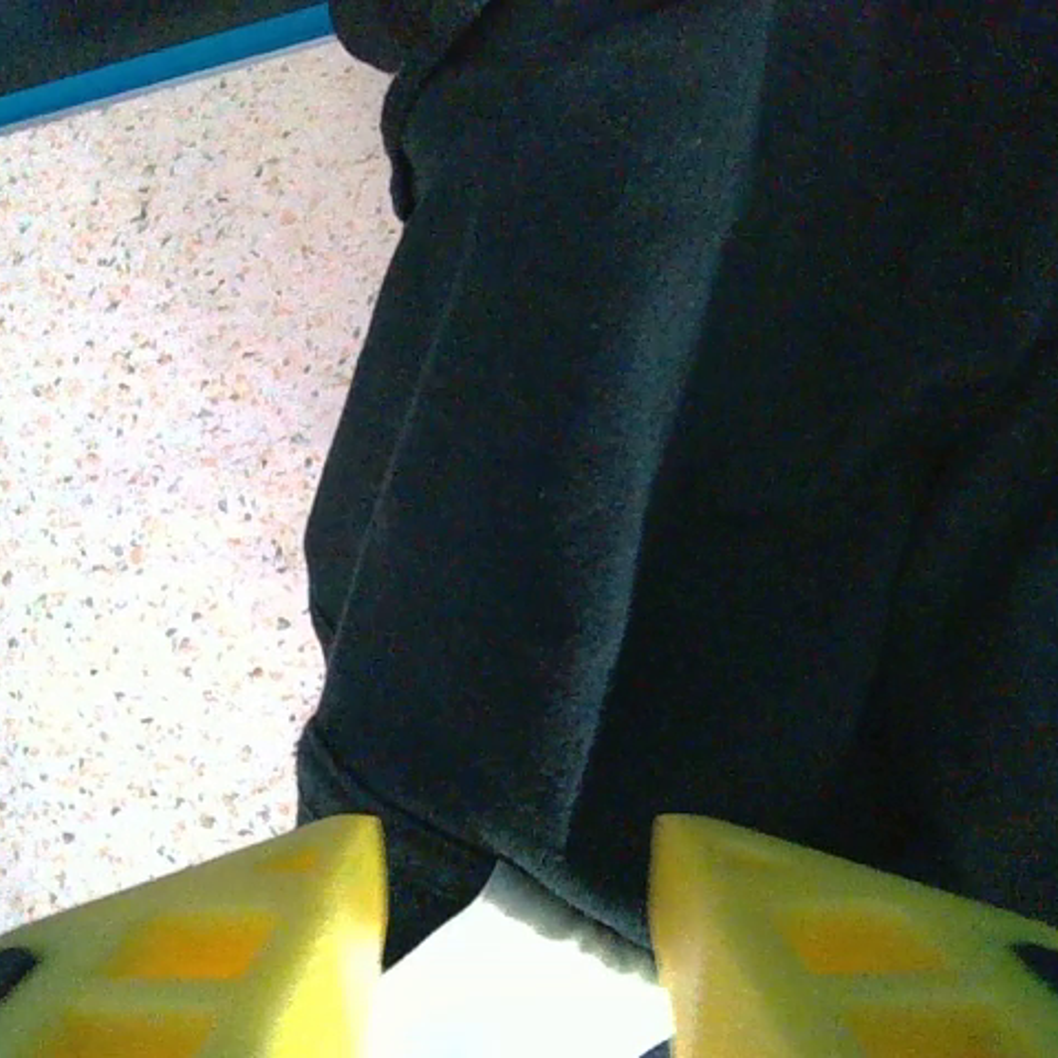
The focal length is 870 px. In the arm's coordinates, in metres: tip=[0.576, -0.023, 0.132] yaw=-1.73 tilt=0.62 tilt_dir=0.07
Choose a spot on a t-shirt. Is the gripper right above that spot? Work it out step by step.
T-shirt: pixel (721, 397)
Spot straight below the gripper: (537, 829)
Error right in the picture ~ 0.027 m
Error up in the picture ~ 0.064 m
Picture right, in the arm's axes = (cos(yaw), sin(yaw)) = (cos(-1.73), sin(-1.73)) = (-0.159, -0.987)
Picture up, in the arm's axes = (-sin(yaw), cos(yaw)) = (0.987, -0.159)
Move = error right * picture right + error up * picture up = 0.027 * (-0.159, -0.987) + 0.064 * (0.987, -0.159) = (0.059, -0.037) m
Goal = tip + move = (0.576, -0.023) + (0.059, -0.037) = (0.635, -0.060) m
Length of the move = sqrt(0.059**2 + (-0.037)**2) = 0.070 m
Lined up (within 0.02 m)? 0.070 >= 0.02, so no
